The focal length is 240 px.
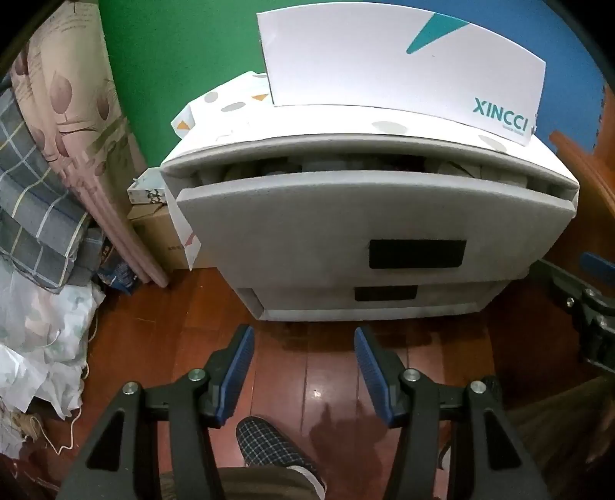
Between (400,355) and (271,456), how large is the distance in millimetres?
350

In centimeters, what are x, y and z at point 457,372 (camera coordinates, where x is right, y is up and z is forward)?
(36.5, -25.8, 43.1)

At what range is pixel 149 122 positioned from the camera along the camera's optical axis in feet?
1.549

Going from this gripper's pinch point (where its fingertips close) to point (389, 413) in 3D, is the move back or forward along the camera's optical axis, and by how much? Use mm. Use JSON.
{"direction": "back", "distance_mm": 67}

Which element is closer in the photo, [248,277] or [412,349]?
[248,277]

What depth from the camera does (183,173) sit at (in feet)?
0.641

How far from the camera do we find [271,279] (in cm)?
27.5

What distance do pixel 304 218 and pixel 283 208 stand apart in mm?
20

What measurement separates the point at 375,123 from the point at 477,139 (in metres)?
0.100

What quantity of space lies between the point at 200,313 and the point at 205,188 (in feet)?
1.688

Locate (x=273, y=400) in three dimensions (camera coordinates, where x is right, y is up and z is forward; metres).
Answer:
(-0.066, -0.300, 0.459)

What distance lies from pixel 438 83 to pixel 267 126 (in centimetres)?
16.8

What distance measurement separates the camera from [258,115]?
20.4 centimetres

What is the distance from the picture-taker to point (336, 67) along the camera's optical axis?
0.536 ft

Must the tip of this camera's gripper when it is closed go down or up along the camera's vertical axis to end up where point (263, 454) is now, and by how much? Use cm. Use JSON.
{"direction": "down", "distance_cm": 30.7}

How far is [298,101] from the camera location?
207 millimetres

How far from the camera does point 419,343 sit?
49.1 cm

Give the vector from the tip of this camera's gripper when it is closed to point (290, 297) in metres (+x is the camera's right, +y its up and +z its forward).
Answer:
(-0.022, -0.021, 0.265)

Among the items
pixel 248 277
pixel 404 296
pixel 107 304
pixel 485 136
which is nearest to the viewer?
pixel 485 136

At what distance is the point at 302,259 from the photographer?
0.239m

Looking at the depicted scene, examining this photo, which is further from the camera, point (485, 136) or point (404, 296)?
point (404, 296)

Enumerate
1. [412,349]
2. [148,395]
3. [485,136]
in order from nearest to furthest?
[148,395], [485,136], [412,349]

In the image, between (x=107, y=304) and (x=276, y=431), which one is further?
(x=107, y=304)

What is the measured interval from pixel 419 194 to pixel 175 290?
714 mm

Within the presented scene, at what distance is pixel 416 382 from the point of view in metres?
0.069

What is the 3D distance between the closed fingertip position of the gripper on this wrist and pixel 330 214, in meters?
0.096

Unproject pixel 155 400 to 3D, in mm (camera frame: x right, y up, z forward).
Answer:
(-54, -49, 63)
